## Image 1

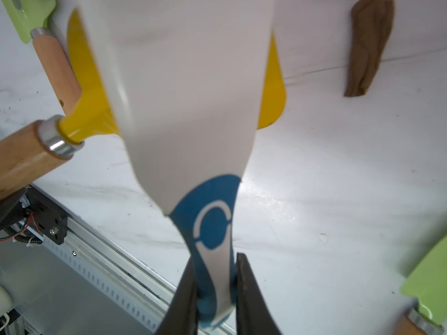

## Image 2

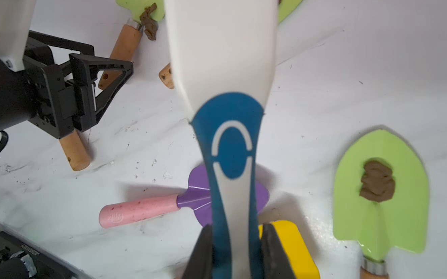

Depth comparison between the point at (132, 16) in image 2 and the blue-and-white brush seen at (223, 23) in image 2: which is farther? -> the point at (132, 16) in image 2
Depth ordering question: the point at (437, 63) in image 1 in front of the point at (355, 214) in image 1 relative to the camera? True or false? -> true
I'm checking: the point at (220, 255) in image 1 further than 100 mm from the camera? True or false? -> false
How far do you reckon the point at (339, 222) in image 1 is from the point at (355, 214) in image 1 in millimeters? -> about 14 mm
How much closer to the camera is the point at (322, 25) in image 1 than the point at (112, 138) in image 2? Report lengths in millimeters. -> 200 mm
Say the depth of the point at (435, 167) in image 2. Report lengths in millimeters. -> about 183 mm
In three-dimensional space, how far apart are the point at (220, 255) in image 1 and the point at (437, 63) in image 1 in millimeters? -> about 164 mm
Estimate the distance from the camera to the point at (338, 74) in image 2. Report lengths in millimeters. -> about 200 mm
